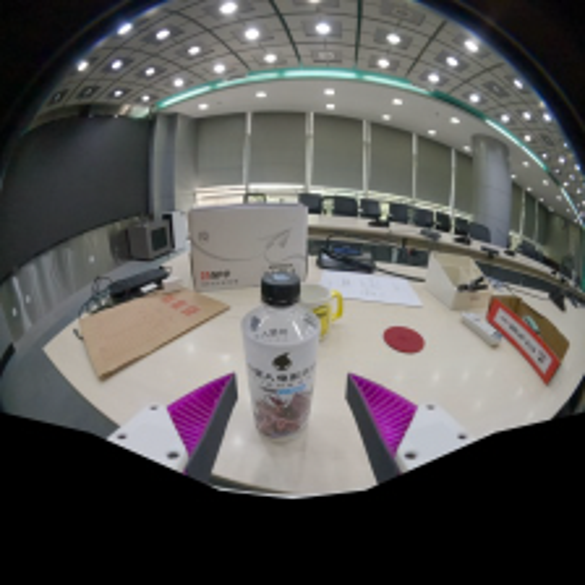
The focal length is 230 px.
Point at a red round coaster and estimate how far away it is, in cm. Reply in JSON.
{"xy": [406, 340], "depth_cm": 40.9}
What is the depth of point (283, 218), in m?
0.56
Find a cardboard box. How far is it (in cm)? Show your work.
Position in the image: (233, 246)
Endpoints: (190, 250), (308, 242)
Apparent size = sqrt((308 - 190)^2 + (250 - 242)^2) = 118 px
Real size ≈ 31.2 cm
Depth = focal length * real size / apparent size = 230 * 31.2 / 118 = 60.8 cm
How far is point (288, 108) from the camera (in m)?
3.70
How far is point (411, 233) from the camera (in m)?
1.83
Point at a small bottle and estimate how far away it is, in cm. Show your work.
Position in the image: (280, 335)
Endpoints: (246, 355), (314, 355)
Apparent size = 314 - 246 = 68 px
Real size ≈ 5.5 cm
Depth = focal length * real size / apparent size = 230 * 5.5 / 68 = 18.6 cm
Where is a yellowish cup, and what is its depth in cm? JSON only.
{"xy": [325, 306], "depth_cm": 38.6}
